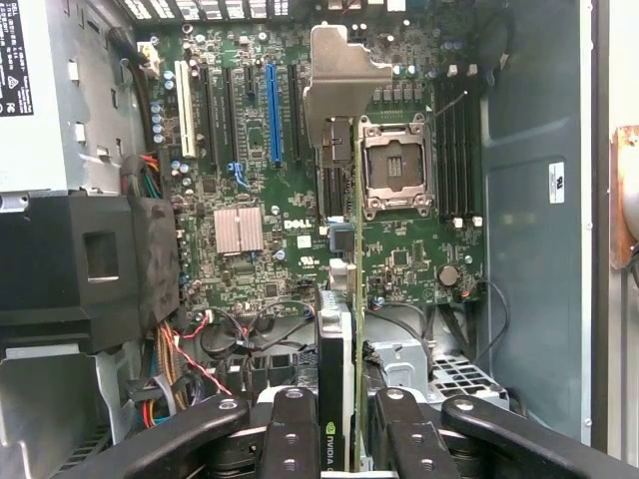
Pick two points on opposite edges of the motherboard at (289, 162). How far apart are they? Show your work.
Real size: about 30.7 cm
Edges: (163, 170), (477, 152)
Size in pixels = sqrt((477 - 163)^2 + (170 - 152)^2) = 315 px
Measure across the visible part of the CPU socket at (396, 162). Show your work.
Real size: about 8.3 cm
Edges: (394, 124), (399, 208)
Size in pixels = sqrt((399 - 394)^2 + (208 - 124)^2) = 84 px
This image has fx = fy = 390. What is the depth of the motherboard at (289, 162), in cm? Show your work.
Depth = focal length * real size / size in pixels = 390 * 30.7 / 315 = 38.0 cm
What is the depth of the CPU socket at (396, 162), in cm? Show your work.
Depth = focal length * real size / size in pixels = 390 * 8.3 / 84 = 38.5 cm
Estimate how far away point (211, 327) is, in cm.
38.9
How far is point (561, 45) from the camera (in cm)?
27.2
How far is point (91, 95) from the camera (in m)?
0.27
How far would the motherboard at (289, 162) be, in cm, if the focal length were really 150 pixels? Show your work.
Depth = focal length * real size / size in pixels = 150 * 30.7 / 315 = 14.6 cm
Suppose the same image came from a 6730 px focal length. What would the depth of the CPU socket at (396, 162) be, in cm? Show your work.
Depth = focal length * real size / size in pixels = 6730 * 8.3 / 84 = 665.0 cm
